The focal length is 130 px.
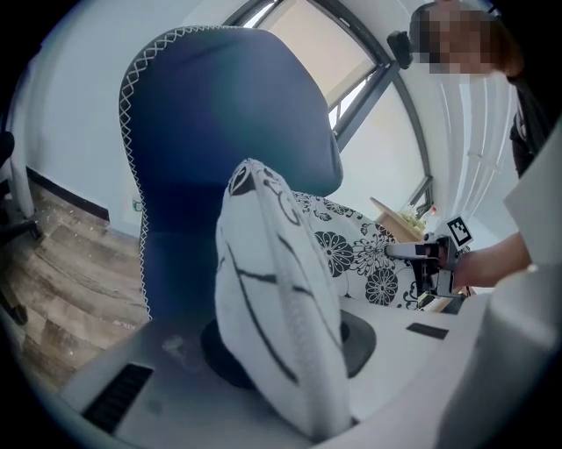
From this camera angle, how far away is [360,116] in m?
0.602

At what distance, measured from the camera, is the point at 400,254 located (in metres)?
0.191

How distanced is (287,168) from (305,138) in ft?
0.250

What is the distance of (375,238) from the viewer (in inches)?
9.47

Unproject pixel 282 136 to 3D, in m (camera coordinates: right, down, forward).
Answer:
(0.000, -0.156, 0.211)

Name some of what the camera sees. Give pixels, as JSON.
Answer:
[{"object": "cushion", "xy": [281, 324]}]

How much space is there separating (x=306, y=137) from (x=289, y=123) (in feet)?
0.187

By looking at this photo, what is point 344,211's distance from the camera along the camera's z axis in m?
0.266

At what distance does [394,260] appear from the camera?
20.5 cm

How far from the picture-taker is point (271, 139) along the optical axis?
20.3 centimetres

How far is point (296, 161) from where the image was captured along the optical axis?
0.852 feet

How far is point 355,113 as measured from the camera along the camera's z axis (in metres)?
0.600

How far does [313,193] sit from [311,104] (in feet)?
0.684

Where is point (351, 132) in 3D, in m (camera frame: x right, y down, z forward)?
(0.420, -0.555, 0.661)
